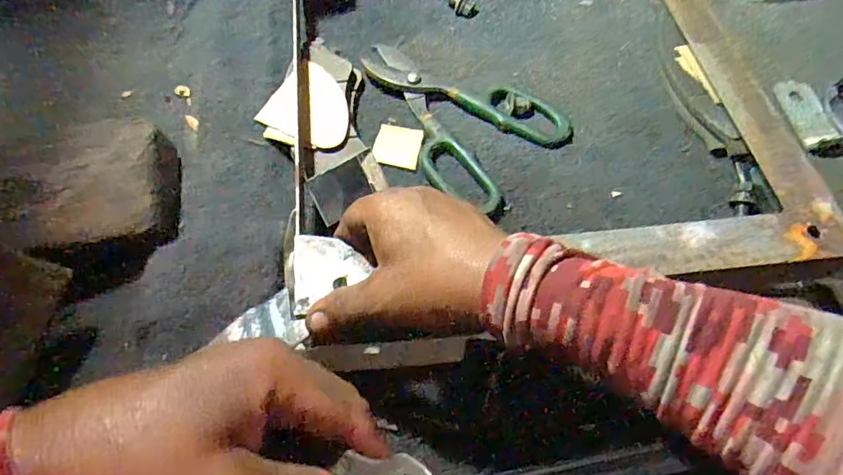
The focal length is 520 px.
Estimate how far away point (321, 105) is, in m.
0.438
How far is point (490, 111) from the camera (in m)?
0.455
